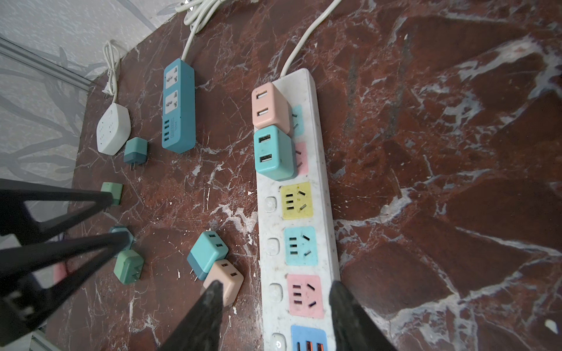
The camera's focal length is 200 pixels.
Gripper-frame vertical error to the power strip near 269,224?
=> down by 5 centimeters
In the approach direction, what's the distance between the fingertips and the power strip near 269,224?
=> ~11 centimeters
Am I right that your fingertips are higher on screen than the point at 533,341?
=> yes
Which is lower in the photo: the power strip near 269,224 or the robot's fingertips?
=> the robot's fingertips
